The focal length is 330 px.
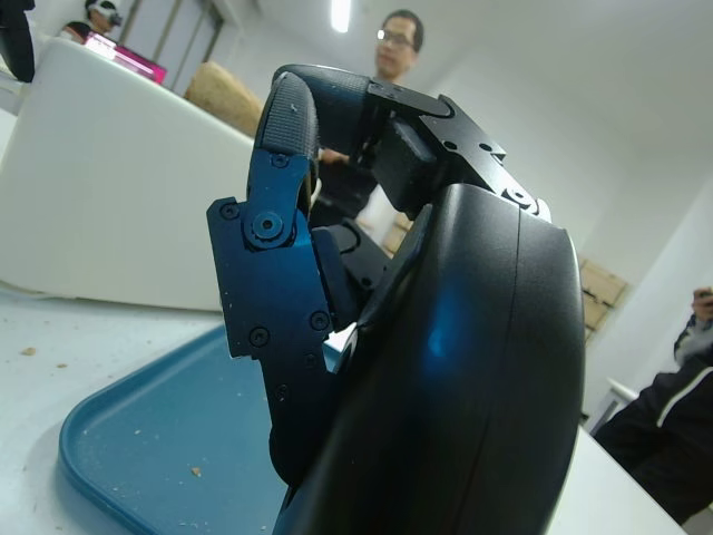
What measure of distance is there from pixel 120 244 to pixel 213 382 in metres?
0.131

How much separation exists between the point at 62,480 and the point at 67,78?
9.19 inches

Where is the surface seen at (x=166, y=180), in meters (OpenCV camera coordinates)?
(-0.139, -0.064, 0.261)

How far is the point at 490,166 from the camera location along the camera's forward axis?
0.091m

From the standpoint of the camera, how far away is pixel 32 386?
188mm

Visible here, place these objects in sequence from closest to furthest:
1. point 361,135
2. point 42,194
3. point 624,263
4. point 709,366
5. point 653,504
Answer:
point 361,135 → point 42,194 → point 653,504 → point 709,366 → point 624,263

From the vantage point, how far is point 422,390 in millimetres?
52

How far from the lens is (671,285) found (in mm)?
2823

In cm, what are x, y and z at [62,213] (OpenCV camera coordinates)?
(-20.2, -3.5, 23.8)

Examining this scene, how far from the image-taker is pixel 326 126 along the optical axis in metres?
0.105

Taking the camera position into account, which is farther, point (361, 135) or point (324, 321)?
point (361, 135)

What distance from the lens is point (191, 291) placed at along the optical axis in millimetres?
312

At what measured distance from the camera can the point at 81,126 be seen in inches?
8.79

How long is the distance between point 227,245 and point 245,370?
240mm

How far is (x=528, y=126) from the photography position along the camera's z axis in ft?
10.837

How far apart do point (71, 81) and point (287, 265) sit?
24.5 cm

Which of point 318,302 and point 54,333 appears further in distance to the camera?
point 54,333

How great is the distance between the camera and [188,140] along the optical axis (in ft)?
0.847

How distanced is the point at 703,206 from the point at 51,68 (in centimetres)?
405.5

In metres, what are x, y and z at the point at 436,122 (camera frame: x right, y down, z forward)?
(0.027, -0.041, 0.098)

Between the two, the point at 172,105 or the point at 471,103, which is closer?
the point at 172,105

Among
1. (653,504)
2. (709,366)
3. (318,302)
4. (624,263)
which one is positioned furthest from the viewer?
(624,263)

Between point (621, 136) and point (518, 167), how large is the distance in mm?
994
